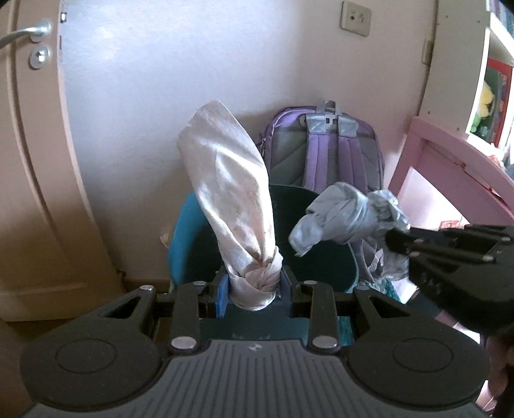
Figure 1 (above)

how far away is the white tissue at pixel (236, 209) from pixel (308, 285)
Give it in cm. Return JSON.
{"answer_cm": 6.2}
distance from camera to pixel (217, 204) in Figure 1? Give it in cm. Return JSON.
{"answer_cm": 13.8}
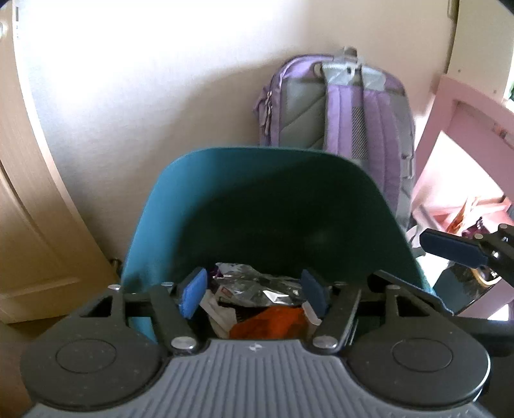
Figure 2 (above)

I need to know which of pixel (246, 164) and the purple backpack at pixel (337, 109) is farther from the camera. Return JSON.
{"answer": "purple backpack at pixel (337, 109)"}
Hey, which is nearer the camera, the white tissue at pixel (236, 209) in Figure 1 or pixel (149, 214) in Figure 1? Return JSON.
{"answer": "white tissue at pixel (236, 209) in Figure 1"}
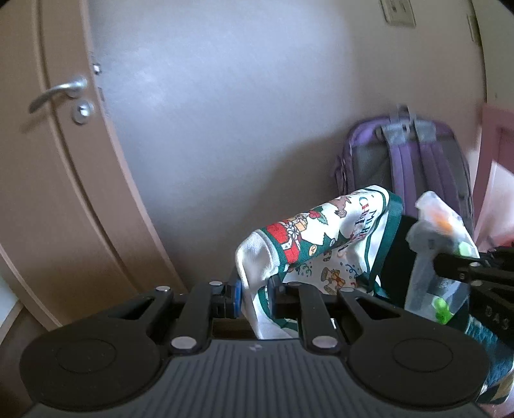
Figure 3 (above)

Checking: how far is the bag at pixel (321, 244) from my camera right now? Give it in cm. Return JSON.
{"answer_cm": 14.6}
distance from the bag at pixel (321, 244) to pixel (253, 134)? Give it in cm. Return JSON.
{"answer_cm": 41.6}
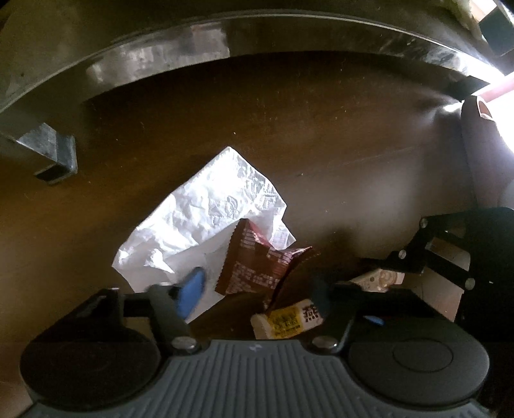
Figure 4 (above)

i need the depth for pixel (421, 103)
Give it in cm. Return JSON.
{"answer_cm": 22.2}
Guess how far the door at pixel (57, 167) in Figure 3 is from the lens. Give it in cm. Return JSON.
{"answer_cm": 41.0}
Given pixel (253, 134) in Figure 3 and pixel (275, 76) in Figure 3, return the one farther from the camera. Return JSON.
{"answer": "pixel (253, 134) in Figure 3"}
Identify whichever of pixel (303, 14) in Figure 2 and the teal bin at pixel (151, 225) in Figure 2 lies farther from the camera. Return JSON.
{"answer": "pixel (303, 14) in Figure 2"}
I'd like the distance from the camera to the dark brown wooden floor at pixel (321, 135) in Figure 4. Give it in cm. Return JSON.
{"answer_cm": 19.7}
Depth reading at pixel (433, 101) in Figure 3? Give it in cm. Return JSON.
{"answer_cm": 41.8}
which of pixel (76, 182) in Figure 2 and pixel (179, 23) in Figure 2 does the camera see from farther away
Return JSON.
{"answer": "pixel (76, 182) in Figure 2"}
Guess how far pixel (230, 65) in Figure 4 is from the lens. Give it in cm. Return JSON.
{"answer_cm": 19.0}
